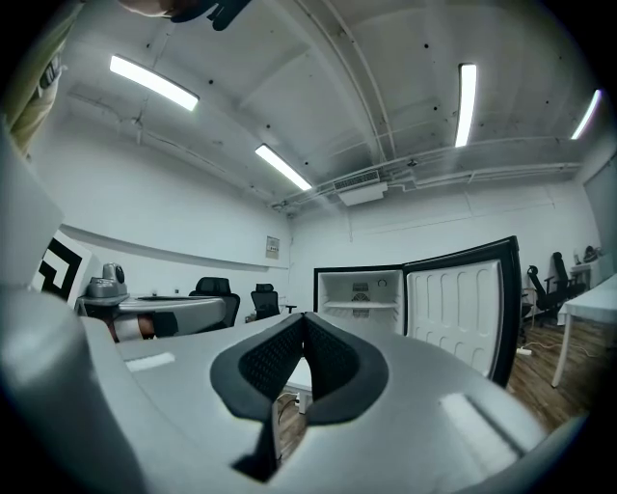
(1) How much distance separates the camera from point (350,161)? [m]
Solution: 2.80m
(2) How far is point (276,173) away from point (235,242)? [m]
Solution: 1.79m
(3) Of point (338,224) and point (235,242), which one is farther from the camera?
Solution: point (338,224)
(4) What's the distance from my viewpoint to point (276,173)? [m]
Solution: 3.06m
(5) distance from camera to point (198,242)? [m]
Solution: 2.37m
(6) What is the Euclidean distance between point (198,242) and point (338,224)? [m]
Solution: 3.14m
(7) Could you tell me how far apart point (313,242) and point (350,161) really are? [m]
Solution: 2.20m
(8) For this image, determine the depth of point (313,242). [m]
Solution: 3.96m
